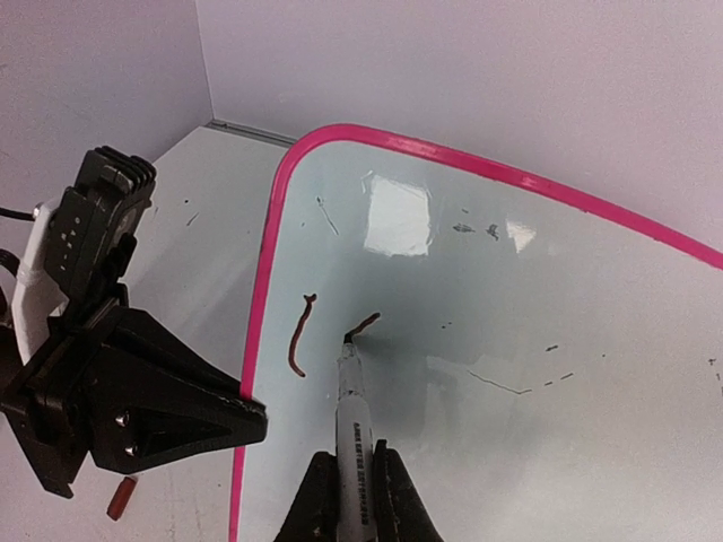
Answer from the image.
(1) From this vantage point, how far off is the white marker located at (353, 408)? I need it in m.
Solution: 0.111 m.
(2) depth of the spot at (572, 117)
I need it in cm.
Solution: 39.7 cm.
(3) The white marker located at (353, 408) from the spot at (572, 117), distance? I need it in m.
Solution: 0.452 m.
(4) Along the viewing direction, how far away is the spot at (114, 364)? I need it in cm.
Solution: 13.7 cm.
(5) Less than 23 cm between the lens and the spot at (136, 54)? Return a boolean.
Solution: False
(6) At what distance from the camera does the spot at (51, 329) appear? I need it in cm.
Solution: 13.5 cm.
